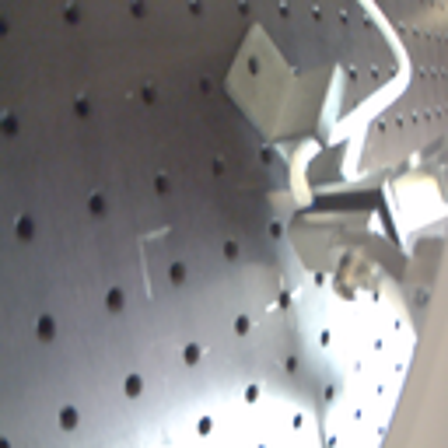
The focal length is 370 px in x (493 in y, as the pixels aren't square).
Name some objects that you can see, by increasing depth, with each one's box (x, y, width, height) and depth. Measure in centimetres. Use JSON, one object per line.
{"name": "white bent tube", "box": [290, 136, 32, 74], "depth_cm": 13.9}
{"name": "white bent tube", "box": [329, 0, 84, 147], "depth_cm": 15.0}
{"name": "metal angle bracket", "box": [224, 24, 122, 123], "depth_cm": 15.6}

